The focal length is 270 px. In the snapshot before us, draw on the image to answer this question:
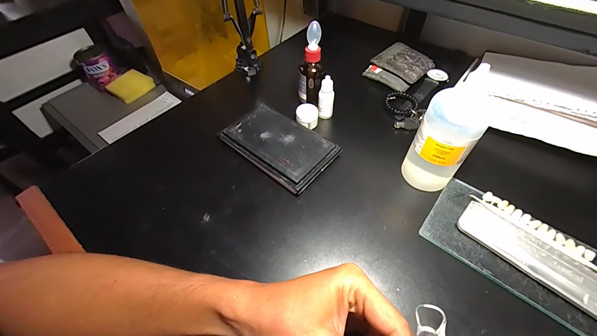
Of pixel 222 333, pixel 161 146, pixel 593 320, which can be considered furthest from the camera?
pixel 161 146

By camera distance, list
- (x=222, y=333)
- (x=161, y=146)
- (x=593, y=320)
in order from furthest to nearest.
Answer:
(x=161, y=146) → (x=593, y=320) → (x=222, y=333)

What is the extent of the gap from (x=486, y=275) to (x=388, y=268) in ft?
0.33

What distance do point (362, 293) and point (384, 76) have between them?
0.40m

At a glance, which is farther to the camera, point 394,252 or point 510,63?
point 510,63

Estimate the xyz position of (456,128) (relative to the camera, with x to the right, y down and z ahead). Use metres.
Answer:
(0.157, -0.040, 0.269)

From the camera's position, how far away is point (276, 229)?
0.32 meters

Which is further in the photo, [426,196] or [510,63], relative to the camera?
[510,63]

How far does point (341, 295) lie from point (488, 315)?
0.18m

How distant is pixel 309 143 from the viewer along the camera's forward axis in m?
0.38

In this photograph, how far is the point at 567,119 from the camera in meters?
0.39

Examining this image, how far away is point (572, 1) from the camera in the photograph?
0.28 meters

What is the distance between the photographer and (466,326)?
10.09 inches

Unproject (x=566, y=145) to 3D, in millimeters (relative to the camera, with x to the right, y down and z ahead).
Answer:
(357, -30, 361)

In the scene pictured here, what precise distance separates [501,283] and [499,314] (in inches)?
1.21

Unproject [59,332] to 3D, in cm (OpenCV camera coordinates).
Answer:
(-18.1, 12.4, 20.5)

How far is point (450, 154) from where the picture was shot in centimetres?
29.2

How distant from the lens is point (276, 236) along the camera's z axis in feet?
1.03

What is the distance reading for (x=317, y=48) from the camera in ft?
1.27

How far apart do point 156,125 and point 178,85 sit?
0.31m

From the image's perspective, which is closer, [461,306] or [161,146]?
[461,306]

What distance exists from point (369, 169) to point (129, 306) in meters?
0.30

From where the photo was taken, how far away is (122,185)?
1.569ft
